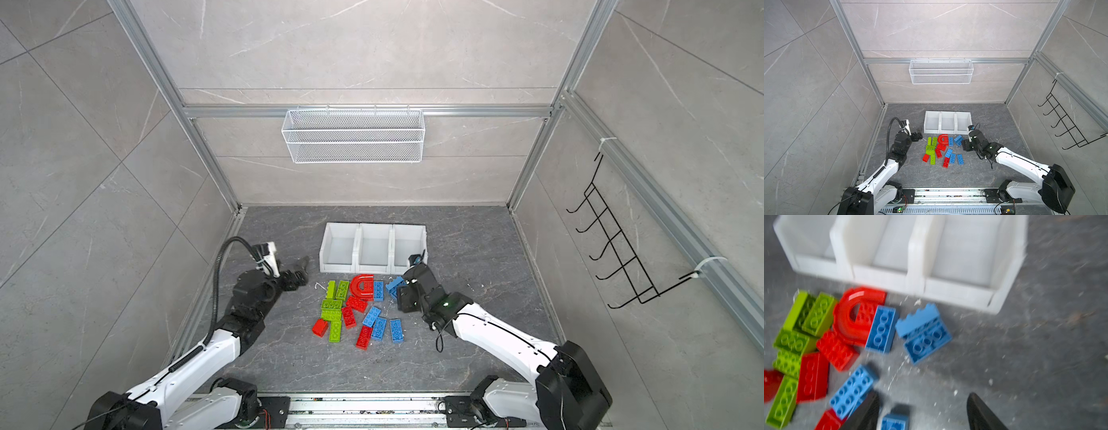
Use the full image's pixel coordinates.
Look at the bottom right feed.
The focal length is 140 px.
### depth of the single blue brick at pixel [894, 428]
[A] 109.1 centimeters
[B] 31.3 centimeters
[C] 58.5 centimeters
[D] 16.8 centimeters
[D] 16.8 centimeters

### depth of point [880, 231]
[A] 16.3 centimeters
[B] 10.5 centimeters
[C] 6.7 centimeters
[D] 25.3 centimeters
[D] 25.3 centimeters

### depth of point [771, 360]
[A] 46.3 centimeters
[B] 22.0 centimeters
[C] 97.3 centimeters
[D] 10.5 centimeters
[B] 22.0 centimeters

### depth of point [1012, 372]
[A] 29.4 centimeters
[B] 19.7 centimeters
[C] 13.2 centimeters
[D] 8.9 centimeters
[B] 19.7 centimeters

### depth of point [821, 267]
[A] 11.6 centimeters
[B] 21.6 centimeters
[B] 21.6 centimeters

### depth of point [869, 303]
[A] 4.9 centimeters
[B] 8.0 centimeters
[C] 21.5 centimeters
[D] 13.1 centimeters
[C] 21.5 centimeters

